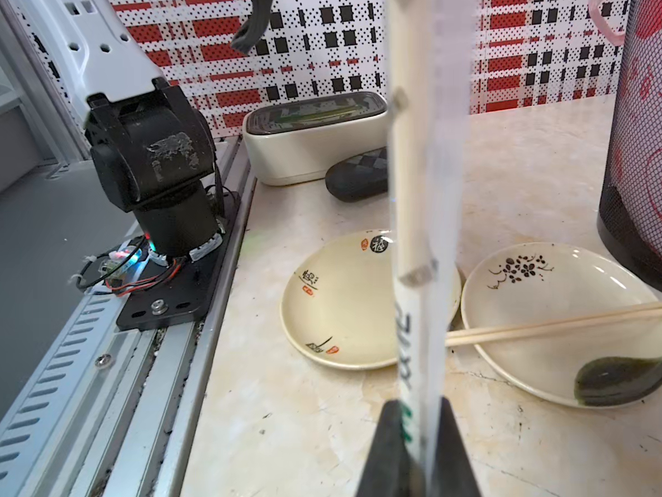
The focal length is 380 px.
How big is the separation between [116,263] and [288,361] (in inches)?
8.38

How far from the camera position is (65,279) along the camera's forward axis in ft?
1.452

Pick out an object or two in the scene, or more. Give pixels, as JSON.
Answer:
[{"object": "disposable chopsticks", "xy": [412, 148]}]

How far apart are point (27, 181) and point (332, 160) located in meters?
0.456

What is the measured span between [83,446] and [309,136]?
34.5cm

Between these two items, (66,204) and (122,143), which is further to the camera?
(66,204)

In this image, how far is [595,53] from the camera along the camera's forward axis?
0.618 meters

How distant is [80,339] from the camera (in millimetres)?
369

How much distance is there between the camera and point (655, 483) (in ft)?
0.606

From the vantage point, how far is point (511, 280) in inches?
12.36

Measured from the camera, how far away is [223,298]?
1.248 ft

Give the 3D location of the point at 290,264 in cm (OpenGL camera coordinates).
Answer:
(-3.6, -1.4, -40.0)

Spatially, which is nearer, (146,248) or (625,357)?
(625,357)

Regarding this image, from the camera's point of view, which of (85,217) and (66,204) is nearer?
(85,217)

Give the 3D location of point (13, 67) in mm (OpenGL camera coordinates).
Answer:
(-436, 242, -626)

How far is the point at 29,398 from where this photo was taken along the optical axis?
33.2 cm

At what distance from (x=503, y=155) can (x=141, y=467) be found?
0.499 meters

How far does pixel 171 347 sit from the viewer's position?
34.5 centimetres
